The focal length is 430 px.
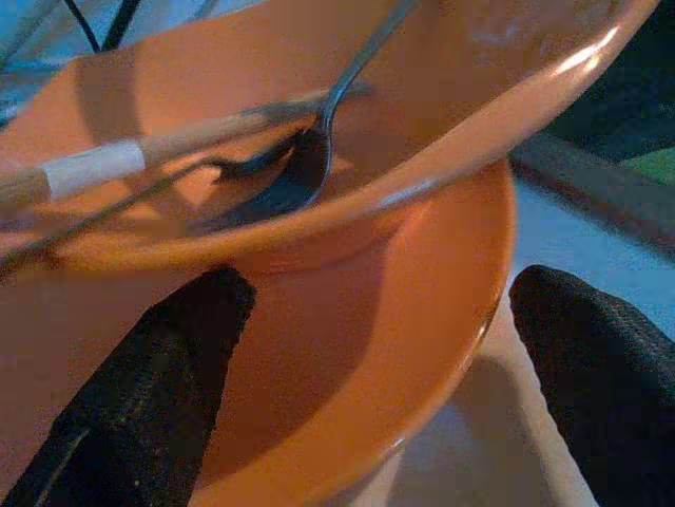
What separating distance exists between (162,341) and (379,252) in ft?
0.253

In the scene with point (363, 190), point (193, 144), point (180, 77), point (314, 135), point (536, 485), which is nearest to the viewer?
point (363, 190)

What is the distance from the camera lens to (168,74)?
18.1cm

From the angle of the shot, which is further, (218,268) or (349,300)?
(349,300)

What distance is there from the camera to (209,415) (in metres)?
0.078

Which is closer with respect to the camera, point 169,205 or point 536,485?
point 536,485

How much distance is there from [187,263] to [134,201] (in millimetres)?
70

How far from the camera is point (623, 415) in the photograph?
0.209 ft

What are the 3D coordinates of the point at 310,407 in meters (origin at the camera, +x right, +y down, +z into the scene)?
(-0.008, 0.036, 0.100)

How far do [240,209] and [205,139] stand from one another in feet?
0.096

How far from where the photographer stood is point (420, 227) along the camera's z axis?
0.135 metres

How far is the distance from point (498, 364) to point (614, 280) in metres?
0.045

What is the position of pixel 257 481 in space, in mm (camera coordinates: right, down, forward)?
(-17, 45, 84)

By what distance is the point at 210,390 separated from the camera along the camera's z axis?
7.9 centimetres

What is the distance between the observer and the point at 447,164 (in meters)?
0.064

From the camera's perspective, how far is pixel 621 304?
74 mm

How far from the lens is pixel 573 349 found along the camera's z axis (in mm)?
77
